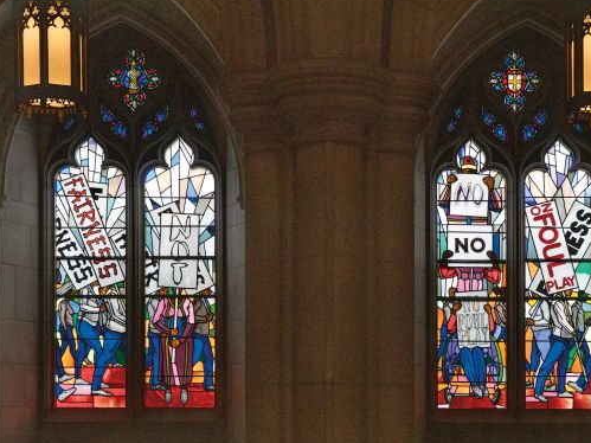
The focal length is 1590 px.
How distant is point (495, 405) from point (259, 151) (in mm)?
7041

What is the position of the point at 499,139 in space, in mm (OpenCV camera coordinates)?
(2256, -912, 17558)

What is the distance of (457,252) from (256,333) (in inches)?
268

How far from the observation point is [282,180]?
35.8 ft

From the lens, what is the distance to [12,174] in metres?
17.1

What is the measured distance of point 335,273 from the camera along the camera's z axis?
10.5 metres

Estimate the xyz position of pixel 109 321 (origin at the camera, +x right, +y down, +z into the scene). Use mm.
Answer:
(-2011, 1083, 17301)

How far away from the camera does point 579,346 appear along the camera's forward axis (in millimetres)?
17171

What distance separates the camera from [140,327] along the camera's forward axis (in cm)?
1726

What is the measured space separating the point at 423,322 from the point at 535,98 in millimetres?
2832

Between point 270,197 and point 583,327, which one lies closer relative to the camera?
point 270,197

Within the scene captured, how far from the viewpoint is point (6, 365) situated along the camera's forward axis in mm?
16632

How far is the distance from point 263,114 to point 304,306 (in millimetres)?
1378

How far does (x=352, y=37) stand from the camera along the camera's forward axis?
10.6 meters

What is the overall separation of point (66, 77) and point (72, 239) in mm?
6932

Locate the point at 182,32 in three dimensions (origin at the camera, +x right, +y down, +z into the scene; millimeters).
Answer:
(-1197, -2011, 17005)

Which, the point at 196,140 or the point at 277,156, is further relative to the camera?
the point at 196,140

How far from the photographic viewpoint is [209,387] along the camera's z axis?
1723 centimetres

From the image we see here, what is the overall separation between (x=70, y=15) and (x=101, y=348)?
23.1 feet

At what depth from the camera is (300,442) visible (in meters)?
10.5

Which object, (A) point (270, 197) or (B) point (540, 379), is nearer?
(A) point (270, 197)
